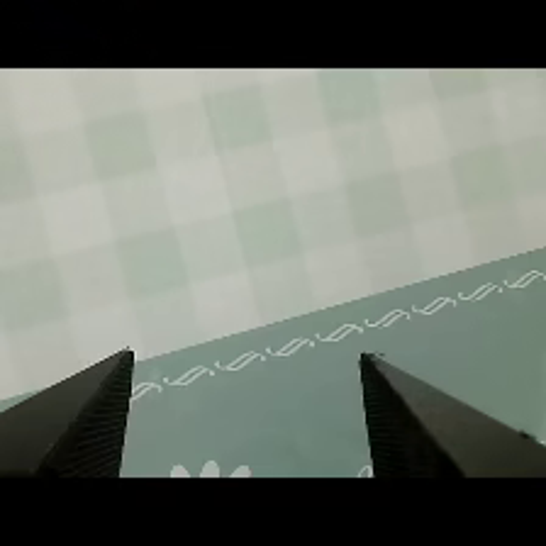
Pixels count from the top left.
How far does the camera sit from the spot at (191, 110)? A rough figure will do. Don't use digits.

Thirty-nine centimetres

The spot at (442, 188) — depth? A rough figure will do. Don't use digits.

Forty-one centimetres

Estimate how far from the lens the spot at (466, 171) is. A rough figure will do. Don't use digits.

Forty-one centimetres

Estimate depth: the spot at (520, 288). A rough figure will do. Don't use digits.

Forty-two centimetres

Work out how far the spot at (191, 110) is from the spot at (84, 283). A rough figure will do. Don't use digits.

Thirteen centimetres

